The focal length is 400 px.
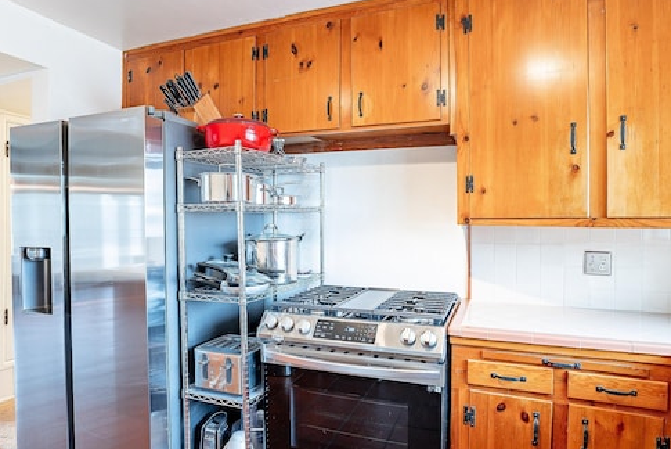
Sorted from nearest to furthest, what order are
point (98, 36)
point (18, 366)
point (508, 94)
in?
point (508, 94) < point (18, 366) < point (98, 36)

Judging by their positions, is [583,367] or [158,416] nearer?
[583,367]

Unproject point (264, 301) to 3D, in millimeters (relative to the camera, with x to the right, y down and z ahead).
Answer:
(-399, 438, 2301)

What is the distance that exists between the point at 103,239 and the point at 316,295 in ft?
3.32

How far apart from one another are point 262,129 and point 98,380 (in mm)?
1345

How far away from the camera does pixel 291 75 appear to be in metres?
2.15

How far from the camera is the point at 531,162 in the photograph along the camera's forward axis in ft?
5.45

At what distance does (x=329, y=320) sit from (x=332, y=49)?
4.44ft

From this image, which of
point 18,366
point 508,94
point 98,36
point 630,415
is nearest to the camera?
point 630,415

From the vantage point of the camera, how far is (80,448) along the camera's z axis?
6.18ft

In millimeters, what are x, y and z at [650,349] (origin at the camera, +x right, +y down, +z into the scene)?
(1073, 425, 1313)

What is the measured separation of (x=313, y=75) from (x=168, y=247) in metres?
1.12

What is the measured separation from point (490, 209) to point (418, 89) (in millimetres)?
660

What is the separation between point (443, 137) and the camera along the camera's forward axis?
6.91 ft

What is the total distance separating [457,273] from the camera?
2126mm

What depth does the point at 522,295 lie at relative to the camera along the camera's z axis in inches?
78.8

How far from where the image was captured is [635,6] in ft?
4.78

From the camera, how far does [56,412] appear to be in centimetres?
194

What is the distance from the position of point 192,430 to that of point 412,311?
119 cm

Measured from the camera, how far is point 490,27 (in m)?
1.73

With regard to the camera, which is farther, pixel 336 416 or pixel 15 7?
pixel 15 7

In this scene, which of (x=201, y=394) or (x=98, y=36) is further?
(x=98, y=36)

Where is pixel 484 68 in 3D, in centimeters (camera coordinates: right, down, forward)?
(66, -69, 174)
